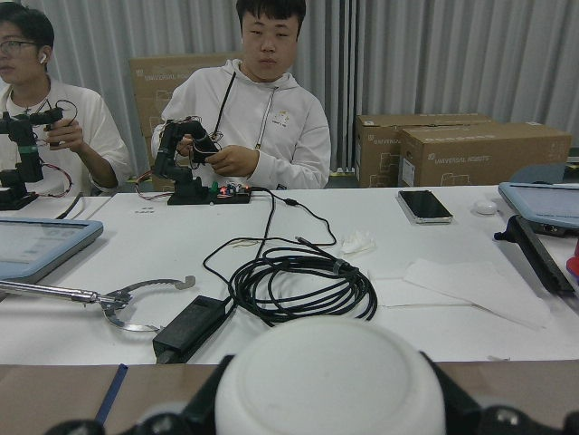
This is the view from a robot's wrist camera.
Q: how far are the fingertips from the white cup? (Unit: millimeters) Use a full sentence.
Answer: Right now, the white cup is 49mm from the gripper tips.
